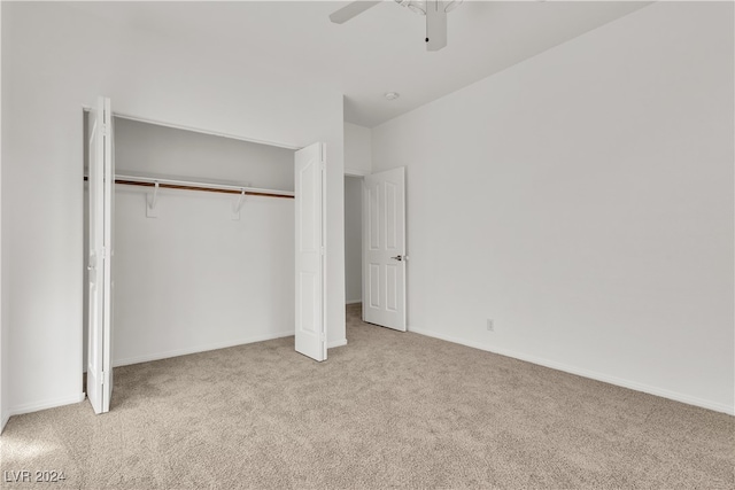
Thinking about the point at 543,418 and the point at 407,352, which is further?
the point at 407,352

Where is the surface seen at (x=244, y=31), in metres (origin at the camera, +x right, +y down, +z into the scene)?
(-0.97, -1.68, 2.93)

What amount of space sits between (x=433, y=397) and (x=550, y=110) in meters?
2.57

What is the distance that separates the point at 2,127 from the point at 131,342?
6.33ft

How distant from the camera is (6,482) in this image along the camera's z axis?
1649 mm

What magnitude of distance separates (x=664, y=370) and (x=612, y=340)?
1.15 feet

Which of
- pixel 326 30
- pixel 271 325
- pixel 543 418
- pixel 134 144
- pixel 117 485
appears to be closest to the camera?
pixel 117 485

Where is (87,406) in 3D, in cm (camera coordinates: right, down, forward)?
(-184, 106, 245)

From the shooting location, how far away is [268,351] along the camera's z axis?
12.1 feet

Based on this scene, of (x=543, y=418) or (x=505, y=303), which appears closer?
(x=543, y=418)

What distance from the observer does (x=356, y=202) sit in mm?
6777

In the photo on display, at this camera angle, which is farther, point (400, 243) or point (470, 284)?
point (400, 243)

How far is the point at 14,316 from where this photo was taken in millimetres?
2346

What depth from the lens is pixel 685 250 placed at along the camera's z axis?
252 centimetres

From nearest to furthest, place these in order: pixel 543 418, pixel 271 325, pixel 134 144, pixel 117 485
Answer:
pixel 117 485 → pixel 543 418 → pixel 134 144 → pixel 271 325

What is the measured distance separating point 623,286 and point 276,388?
2699 mm

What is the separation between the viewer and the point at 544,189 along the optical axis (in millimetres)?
3285

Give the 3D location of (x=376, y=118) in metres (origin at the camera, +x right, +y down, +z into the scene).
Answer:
(0.11, -1.63, 4.82)

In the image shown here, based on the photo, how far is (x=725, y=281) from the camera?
2371mm

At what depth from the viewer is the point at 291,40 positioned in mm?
3062

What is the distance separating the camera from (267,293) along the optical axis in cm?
419

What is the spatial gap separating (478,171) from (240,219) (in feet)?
8.39

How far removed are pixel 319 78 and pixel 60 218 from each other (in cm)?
250
